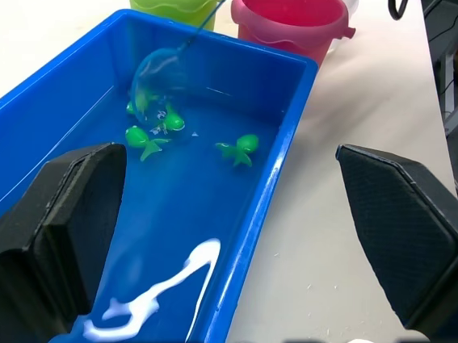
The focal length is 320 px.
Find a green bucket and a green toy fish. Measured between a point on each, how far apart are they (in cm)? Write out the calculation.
Green bucket: pixel (186, 0), depth ≈ 28.5 cm
Green toy fish: pixel (246, 145), depth ≈ 25.2 cm
Difference across the image ≈ 14.4 cm
Depth difference = 28.5 - 25.2 = 3.3 cm
Straight-line distance = √(difference across the image² + depth difference²) = √(14.4² + 3.3²) = 14.8 cm
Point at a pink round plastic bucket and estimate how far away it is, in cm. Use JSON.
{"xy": [293, 16], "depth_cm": 33.5}
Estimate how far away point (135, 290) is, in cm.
18.2
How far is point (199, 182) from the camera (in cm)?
23.8
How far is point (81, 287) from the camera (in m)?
0.066
